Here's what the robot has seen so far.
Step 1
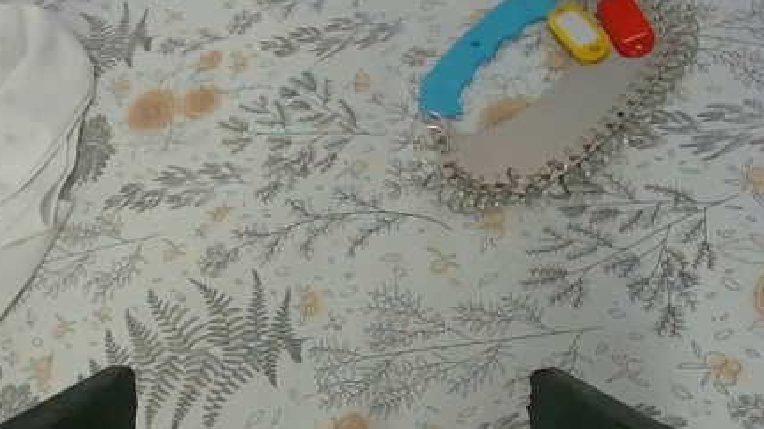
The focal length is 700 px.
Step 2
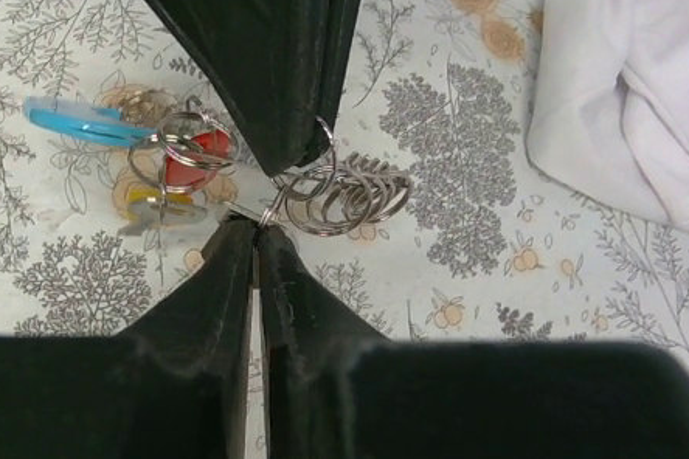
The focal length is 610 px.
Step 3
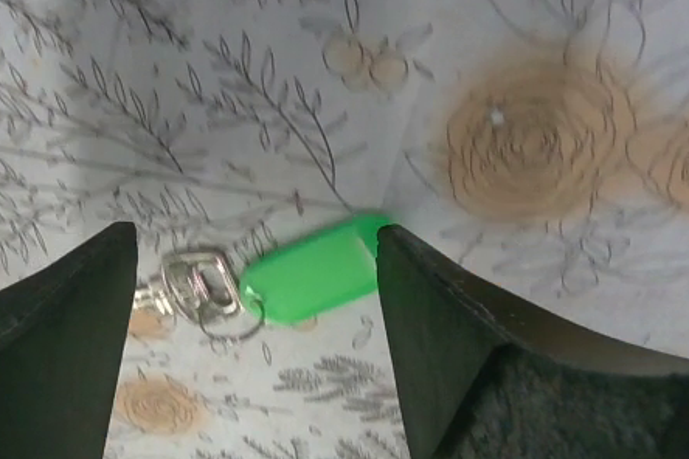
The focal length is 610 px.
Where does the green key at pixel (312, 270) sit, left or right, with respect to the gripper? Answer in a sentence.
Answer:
To center on the green key at pixel (312, 270), the arm must translate right.
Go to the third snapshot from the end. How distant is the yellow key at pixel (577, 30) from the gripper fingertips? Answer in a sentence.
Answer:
The gap from the gripper tips to the yellow key at pixel (577, 30) is around 0.364 metres.
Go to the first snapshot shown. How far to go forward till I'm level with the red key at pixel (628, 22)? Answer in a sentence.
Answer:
Ignoring sideways offset, the red key at pixel (628, 22) is ahead of the fingertips along the tool axis by 0.312 metres.
